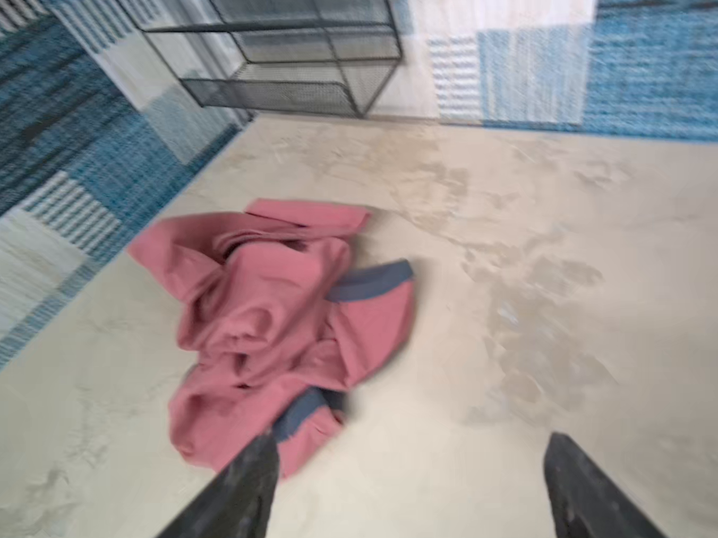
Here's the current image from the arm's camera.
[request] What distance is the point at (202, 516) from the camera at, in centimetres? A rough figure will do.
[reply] About 7 cm.
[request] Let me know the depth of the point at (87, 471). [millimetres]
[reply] Roughly 385 mm.
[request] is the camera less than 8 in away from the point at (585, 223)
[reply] No
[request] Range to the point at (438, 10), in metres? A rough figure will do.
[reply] About 0.42 m.
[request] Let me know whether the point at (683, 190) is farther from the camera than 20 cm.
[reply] Yes
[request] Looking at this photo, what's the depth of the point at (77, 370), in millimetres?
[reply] That's 476 mm.
